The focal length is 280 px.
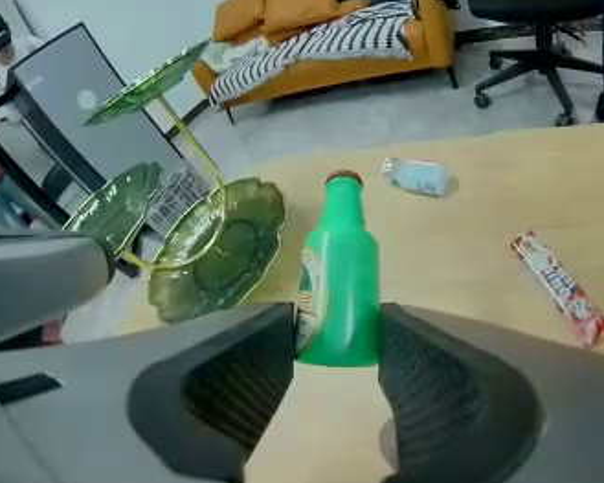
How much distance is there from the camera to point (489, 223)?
0.26 metres

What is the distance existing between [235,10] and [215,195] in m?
1.91

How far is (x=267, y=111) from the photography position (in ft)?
6.33

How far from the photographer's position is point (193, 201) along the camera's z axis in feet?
4.81

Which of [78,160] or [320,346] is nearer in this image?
[320,346]

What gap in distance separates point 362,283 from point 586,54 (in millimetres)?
1735

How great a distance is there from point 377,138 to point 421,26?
0.55 metres

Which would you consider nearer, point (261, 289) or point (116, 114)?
point (116, 114)

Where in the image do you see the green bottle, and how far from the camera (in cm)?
(344, 263), 11.5 cm

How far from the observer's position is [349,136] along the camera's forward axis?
126.8 cm

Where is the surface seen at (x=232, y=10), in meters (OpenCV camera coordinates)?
(-0.568, -1.632, 1.574)

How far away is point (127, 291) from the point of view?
1389 mm

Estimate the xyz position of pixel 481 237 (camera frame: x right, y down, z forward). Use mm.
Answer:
(185, 4, 259)

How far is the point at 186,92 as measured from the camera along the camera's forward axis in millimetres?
2609

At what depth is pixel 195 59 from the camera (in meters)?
0.24

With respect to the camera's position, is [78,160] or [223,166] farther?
[223,166]

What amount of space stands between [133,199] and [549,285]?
1.461 feet

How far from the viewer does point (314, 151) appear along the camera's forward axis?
1.33 meters
